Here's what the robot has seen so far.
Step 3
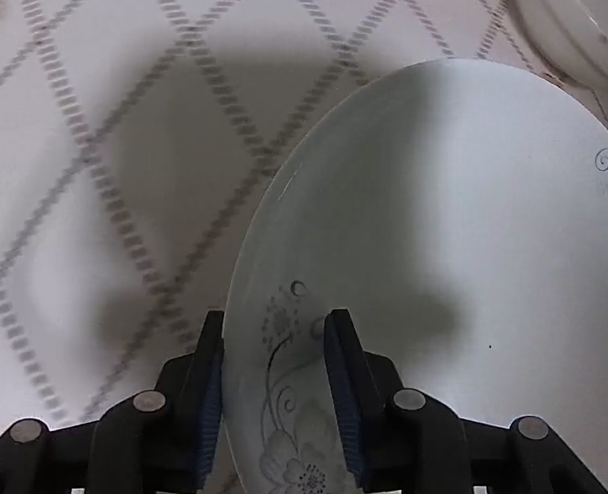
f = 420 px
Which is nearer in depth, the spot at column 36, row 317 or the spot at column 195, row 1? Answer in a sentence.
For the spot at column 36, row 317 versus the spot at column 195, row 1, closer to the camera is the spot at column 36, row 317.

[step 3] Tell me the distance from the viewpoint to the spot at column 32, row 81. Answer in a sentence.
The estimated depth of the spot at column 32, row 81 from the camera is 15.3 cm.

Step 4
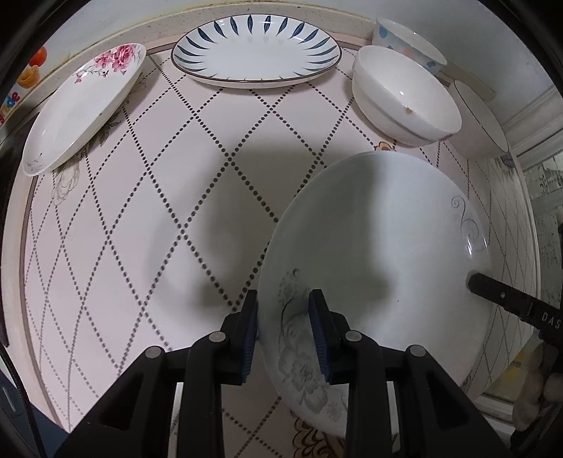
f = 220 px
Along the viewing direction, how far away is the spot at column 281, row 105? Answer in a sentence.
The spot at column 281, row 105 sits 17.1 cm from the camera.

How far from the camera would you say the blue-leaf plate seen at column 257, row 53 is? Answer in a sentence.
In camera coordinates, the blue-leaf plate seen at column 257, row 53 has a depth of 18.8 cm.

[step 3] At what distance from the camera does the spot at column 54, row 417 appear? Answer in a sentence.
Judging by eye, the spot at column 54, row 417 is 14.0 cm from the camera.

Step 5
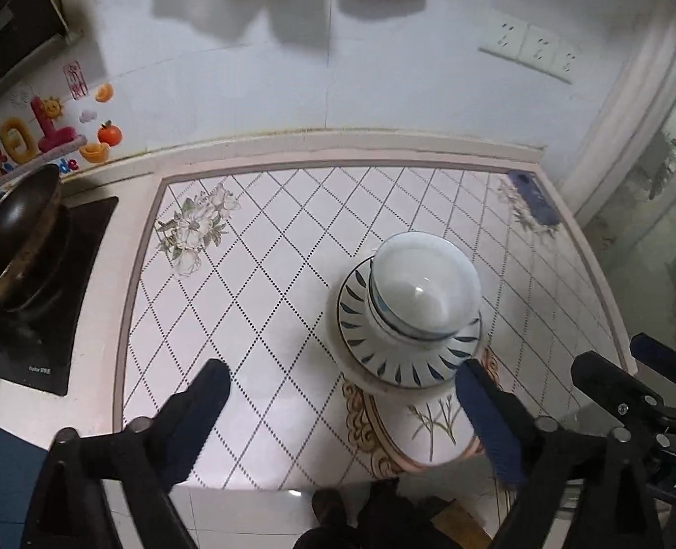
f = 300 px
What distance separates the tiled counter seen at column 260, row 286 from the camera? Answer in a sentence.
The z-distance from the camera to the tiled counter seen at column 260, row 286 is 40.3 cm.

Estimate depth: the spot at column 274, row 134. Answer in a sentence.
The spot at column 274, row 134 appears at a camera distance of 52.3 cm.

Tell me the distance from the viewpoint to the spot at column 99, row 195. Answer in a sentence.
Measured from the camera, the spot at column 99, row 195 is 49.4 cm away.

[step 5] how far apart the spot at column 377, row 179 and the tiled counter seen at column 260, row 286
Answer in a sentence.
distance from the spot at column 377, row 179 to the tiled counter seen at column 260, row 286 is roughly 28.4 cm

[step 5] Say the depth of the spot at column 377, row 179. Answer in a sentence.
The spot at column 377, row 179 sits 52.4 cm from the camera.

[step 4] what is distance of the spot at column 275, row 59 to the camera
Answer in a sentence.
The camera sees the spot at column 275, row 59 at a depth of 18.6 cm.

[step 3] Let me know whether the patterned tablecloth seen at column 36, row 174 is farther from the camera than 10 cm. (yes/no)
Yes.

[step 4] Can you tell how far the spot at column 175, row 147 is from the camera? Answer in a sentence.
The camera's distance to the spot at column 175, row 147 comes out to 15.1 cm.

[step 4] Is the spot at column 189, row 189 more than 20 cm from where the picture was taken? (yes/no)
No.

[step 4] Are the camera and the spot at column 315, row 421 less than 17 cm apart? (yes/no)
Yes.

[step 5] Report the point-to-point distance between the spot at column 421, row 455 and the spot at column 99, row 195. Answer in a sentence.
The distance separating the spot at column 421, row 455 and the spot at column 99, row 195 is roughly 75.3 cm.

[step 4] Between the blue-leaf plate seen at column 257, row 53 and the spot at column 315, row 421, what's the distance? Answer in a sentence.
The distance from the blue-leaf plate seen at column 257, row 53 to the spot at column 315, row 421 is 34.2 cm.

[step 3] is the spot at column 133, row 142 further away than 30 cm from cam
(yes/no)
No.

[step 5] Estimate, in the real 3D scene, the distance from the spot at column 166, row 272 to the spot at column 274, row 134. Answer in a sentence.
The spot at column 274, row 134 lies at a distance from the spot at column 166, row 272 of about 31.7 cm.

